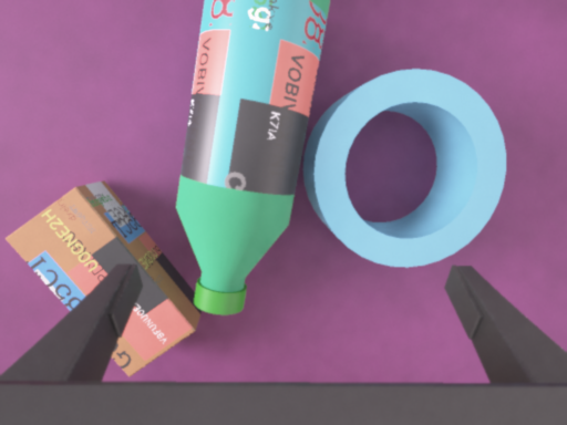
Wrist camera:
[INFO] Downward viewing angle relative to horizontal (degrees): 80
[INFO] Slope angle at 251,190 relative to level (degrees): 14
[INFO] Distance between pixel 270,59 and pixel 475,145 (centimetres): 12.3
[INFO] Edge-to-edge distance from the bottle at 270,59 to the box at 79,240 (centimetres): 0.8
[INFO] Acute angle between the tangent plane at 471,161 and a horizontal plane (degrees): 89
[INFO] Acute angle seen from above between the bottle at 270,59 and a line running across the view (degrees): 80
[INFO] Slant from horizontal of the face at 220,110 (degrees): 24
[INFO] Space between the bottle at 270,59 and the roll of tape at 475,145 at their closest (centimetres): 0.6
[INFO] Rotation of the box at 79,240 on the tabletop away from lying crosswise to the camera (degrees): 55
